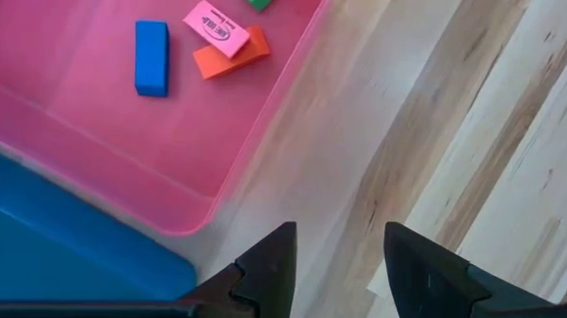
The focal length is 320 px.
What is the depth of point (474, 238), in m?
0.236
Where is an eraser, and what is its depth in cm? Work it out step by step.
Location: (151, 58)
Edges: (150, 96), (152, 21)
Apparent span = √((152 − 150)² + (96 − 21)²) = 75 px
Actual span ≈ 5.0 cm
Distance from the camera = focal length × actual span ÷ apparent span = 320 × 5.0 ÷ 75 = 21.3 cm
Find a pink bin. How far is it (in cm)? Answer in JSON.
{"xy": [257, 132], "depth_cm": 23.1}
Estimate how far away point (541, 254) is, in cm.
23.6
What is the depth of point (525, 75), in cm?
22.8
